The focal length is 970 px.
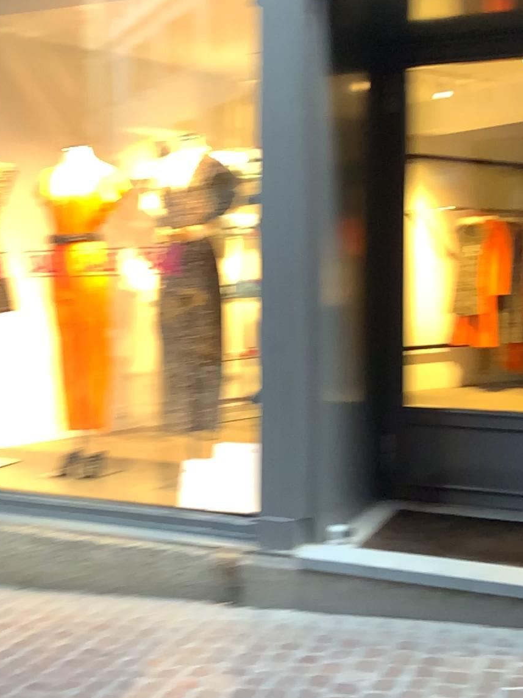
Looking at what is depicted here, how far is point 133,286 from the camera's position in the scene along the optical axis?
4839 mm

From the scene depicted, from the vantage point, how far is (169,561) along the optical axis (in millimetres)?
4255

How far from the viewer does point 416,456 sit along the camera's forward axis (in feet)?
15.8

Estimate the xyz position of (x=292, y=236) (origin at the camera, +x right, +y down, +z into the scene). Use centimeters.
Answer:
(13, -46, 393)

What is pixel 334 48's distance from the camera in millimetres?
4059

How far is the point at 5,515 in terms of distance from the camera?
4.80 m

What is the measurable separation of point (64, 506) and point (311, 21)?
255cm

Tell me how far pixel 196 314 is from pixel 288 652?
1.82 metres

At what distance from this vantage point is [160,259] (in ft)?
15.5

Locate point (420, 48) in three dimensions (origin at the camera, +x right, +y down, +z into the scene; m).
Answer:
(0.71, -1.33, 4.27)

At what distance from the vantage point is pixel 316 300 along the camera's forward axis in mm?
3975

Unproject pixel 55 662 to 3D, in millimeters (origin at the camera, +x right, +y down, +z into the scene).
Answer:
(-755, 1144, 3575)

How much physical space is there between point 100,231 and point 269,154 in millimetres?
1268

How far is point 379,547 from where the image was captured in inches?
156

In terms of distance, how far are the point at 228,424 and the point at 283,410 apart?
2.72ft

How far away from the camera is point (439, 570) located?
3.66 meters
